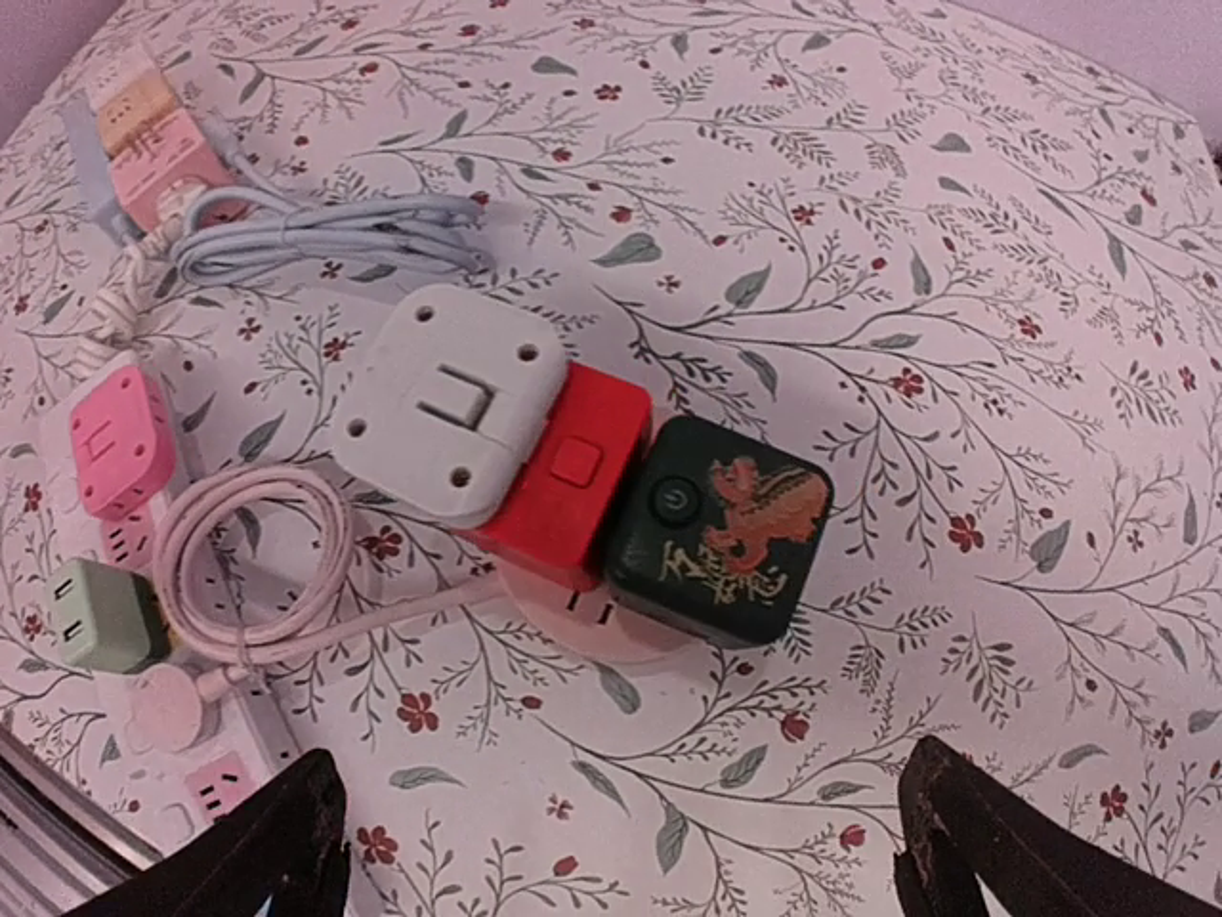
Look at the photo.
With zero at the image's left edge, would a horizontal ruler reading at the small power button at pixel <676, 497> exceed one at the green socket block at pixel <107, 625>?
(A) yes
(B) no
A
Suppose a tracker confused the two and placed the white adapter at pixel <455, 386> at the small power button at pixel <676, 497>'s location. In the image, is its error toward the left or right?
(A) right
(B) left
A
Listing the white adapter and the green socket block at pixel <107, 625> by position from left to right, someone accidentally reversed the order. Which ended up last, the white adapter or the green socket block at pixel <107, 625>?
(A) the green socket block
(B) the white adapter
A
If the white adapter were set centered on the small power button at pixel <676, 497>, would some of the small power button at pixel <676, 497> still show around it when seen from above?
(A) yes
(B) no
B
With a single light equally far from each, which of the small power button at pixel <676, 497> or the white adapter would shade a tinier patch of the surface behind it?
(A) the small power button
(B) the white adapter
A
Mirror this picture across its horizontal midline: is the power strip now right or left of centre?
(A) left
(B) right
A
